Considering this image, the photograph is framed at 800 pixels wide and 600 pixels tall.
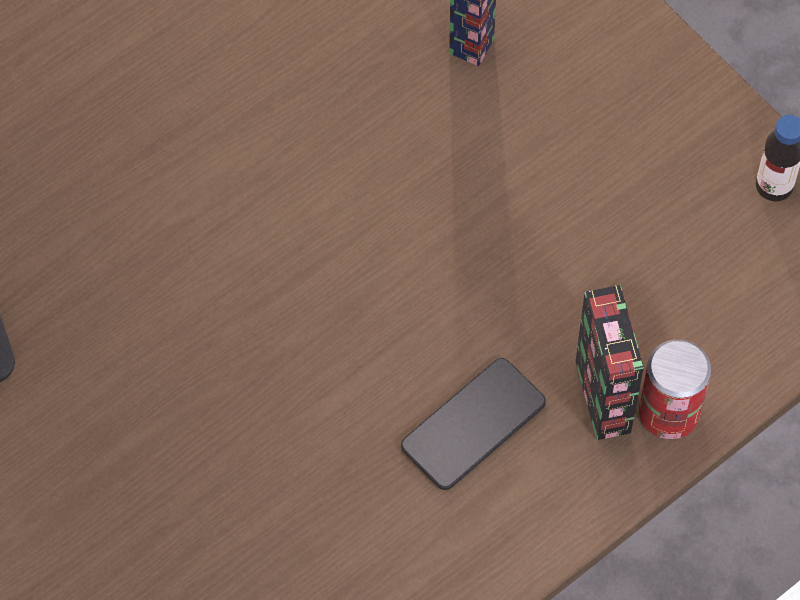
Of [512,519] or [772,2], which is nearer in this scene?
[512,519]

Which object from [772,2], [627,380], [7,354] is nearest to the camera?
[627,380]

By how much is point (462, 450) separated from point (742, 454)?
89.9cm

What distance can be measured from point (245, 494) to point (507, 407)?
11.67 inches

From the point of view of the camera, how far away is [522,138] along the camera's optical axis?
9.240 ft

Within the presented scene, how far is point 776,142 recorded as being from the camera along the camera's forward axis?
8.802ft

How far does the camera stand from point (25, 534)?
2.616 metres

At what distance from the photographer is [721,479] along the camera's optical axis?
11.242 feet

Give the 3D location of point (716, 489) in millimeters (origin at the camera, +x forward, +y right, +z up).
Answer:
(3420, 438, -262)

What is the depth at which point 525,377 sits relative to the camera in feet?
8.795

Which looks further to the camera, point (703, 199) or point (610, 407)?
point (703, 199)

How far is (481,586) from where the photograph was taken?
8.485ft

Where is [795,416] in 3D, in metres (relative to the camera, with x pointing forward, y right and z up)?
(3.466, 0.554, -0.163)

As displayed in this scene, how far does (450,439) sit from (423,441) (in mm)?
29

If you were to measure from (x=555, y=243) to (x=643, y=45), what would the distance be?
0.279 m

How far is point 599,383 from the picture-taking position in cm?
255.9

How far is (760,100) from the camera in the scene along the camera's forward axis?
111.59 inches
